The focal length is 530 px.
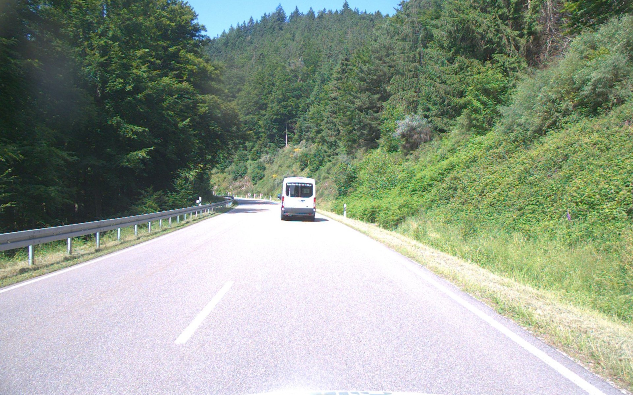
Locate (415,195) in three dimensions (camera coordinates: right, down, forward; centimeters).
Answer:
(538, 3, 3050)

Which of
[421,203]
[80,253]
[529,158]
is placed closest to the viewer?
[80,253]

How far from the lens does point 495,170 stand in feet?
70.9

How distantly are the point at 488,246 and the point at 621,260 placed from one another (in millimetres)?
6113

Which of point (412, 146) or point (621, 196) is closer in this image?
point (621, 196)

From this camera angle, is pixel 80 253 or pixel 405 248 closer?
pixel 80 253

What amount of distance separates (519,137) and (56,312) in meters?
22.0

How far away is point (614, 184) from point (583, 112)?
9220mm

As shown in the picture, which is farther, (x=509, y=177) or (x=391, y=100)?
(x=391, y=100)

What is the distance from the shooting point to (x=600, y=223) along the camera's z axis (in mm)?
12094

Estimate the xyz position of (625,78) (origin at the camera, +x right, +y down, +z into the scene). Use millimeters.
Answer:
(11084, -4040, 19439)

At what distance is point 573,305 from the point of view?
26.0 ft

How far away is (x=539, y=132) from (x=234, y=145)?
58.0 metres

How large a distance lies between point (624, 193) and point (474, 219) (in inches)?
248

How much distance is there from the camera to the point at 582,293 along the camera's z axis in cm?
943

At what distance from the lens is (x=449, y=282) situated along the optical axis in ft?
31.5

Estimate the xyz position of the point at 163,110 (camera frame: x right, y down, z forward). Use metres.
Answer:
(-19.20, -9.71, 64.75)

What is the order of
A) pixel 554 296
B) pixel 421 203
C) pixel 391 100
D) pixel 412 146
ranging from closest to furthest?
1. pixel 554 296
2. pixel 421 203
3. pixel 412 146
4. pixel 391 100

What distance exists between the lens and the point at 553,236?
42.2 feet

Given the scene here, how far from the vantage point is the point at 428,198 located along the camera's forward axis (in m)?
27.6

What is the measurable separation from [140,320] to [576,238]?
31.2 ft

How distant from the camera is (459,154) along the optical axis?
29.3m

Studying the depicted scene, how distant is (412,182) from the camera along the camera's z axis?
32.6 m
